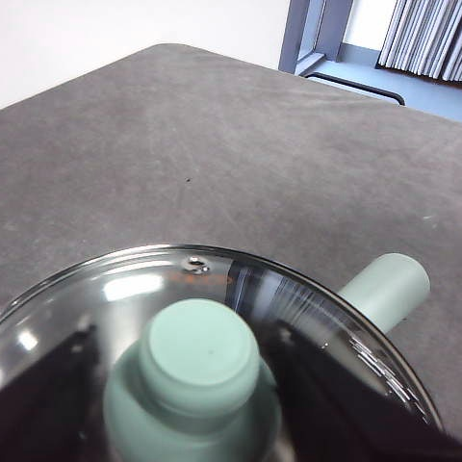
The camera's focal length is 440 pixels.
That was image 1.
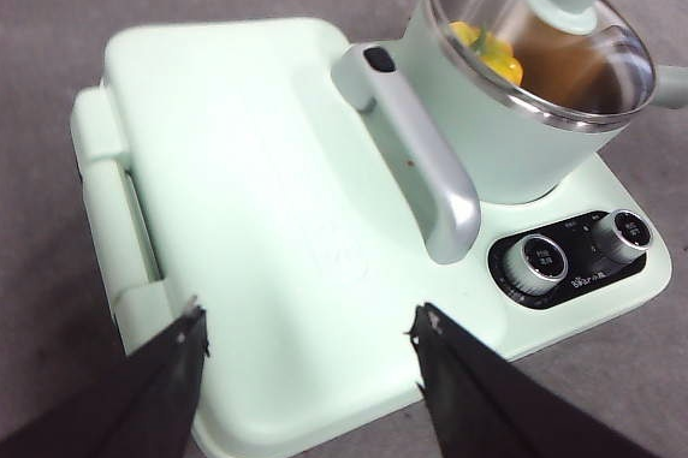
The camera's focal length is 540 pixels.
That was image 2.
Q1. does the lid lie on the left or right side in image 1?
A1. Left.

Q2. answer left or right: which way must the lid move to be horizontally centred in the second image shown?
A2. Left.

